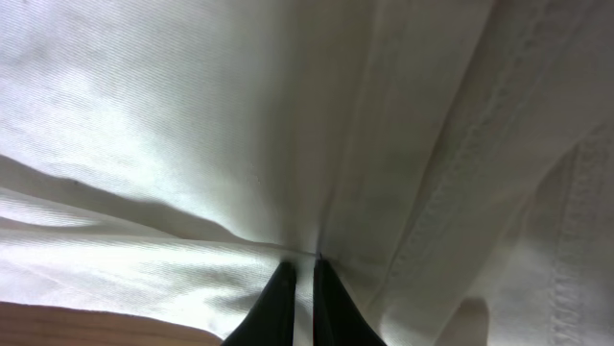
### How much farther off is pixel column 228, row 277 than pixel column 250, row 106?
about 24 mm

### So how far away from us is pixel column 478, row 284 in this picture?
about 94 mm

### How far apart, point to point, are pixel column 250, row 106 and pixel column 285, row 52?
about 17 mm

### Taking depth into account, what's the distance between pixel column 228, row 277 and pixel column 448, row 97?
about 88 mm

